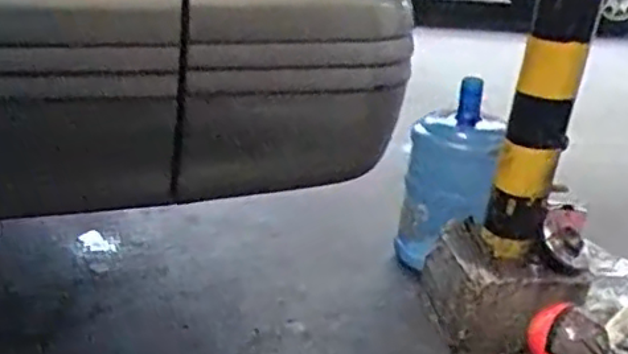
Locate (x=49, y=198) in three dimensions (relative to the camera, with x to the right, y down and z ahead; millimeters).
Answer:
(-320, 26, 872)

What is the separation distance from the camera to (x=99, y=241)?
181.1 cm

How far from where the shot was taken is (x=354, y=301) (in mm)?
1645

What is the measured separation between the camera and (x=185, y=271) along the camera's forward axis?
1.728 m

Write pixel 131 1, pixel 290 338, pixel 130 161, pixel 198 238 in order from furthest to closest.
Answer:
1. pixel 198 238
2. pixel 290 338
3. pixel 130 161
4. pixel 131 1

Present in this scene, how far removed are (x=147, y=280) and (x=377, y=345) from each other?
54.8cm

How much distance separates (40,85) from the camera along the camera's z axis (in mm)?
792

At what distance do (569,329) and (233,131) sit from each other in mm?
810

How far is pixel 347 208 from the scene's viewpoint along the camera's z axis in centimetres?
208.1

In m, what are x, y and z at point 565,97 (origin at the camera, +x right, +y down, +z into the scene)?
(0.466, -0.148, 1.424)

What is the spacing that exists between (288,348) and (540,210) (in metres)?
0.572

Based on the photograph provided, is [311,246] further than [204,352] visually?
Yes

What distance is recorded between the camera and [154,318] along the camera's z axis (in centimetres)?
158.7

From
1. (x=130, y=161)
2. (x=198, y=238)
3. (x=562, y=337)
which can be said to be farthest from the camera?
(x=198, y=238)

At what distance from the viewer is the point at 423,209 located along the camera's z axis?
1.753 m

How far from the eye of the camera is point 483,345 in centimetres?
147.9

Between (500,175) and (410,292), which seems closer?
(500,175)

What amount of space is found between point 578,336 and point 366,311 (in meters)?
0.446

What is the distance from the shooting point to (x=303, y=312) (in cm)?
161.4

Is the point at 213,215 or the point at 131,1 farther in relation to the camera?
the point at 213,215

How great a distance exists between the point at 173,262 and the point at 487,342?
746 millimetres

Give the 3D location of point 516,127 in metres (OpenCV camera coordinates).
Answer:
(0.384, -0.093, 1.447)

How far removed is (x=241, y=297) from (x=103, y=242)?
0.406 m
